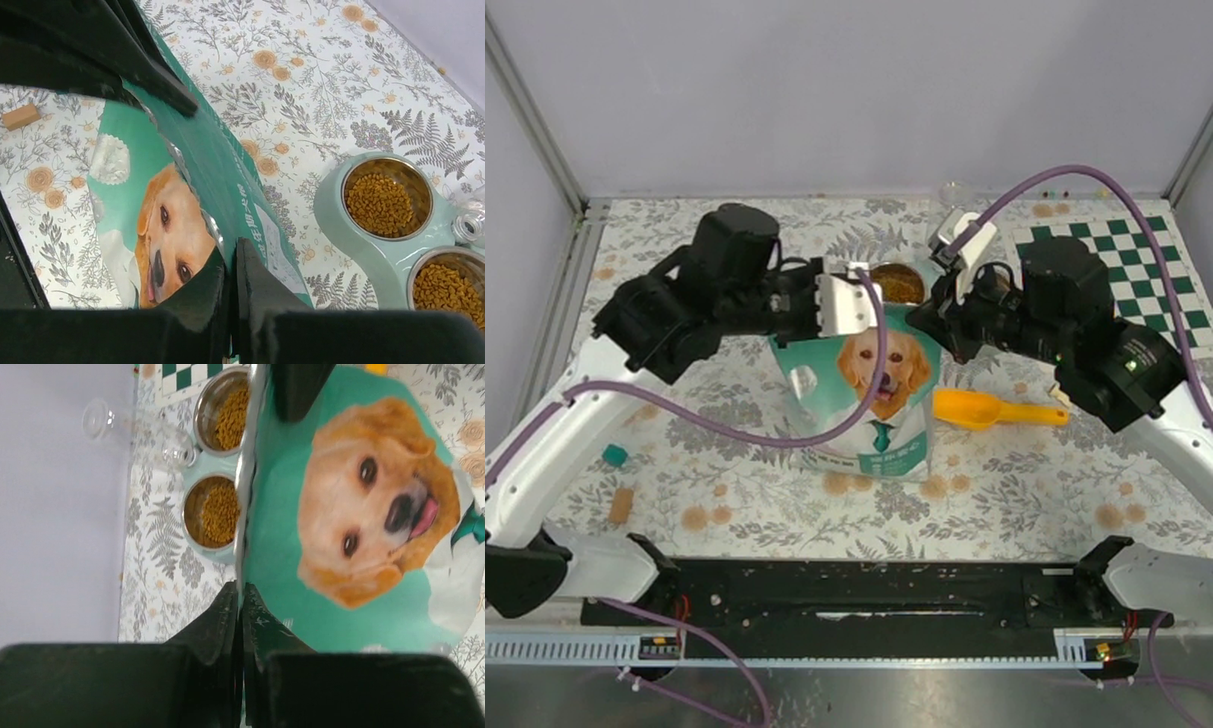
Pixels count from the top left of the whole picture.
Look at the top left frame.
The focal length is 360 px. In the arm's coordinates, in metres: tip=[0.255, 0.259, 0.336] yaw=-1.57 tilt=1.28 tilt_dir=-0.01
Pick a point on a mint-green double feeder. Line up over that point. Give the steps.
Mint-green double feeder: at (346, 239)
Spot straight below the gripper: (231, 318)
Error right in the picture ≈ 0.151 m
Error up in the picture ≈ 0.097 m
Picture right, in the arm's axes = (cos(yaw), sin(yaw)) = (cos(-1.57), sin(-1.57)) = (0.001, -1.000)
Picture up, in the arm's axes = (-sin(yaw), cos(yaw)) = (1.000, 0.001)
Move = error right × picture right + error up × picture up = 0.151 × (0.001, -1.000) + 0.097 × (1.000, 0.001) = (0.097, -0.151) m
Target = tip + move = (0.255, 0.259) + (0.097, -0.151) = (0.352, 0.108) m
Distance to move = √(0.097² + (-0.151)²) = 0.179 m
Lined up to begin with (within 0.02 m)? 0.179 ≥ 0.02, so no
